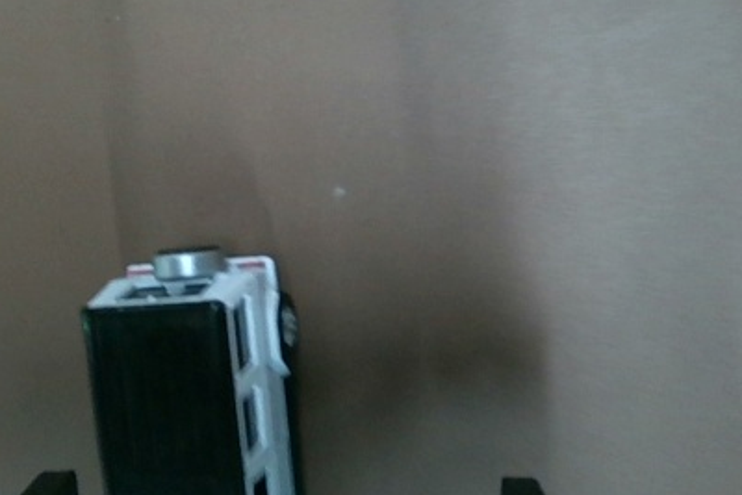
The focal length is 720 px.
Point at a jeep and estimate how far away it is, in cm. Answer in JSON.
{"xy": [206, 447], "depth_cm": 18.9}
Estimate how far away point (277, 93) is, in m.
0.233
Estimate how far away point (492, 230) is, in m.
0.226
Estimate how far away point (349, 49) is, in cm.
22.8
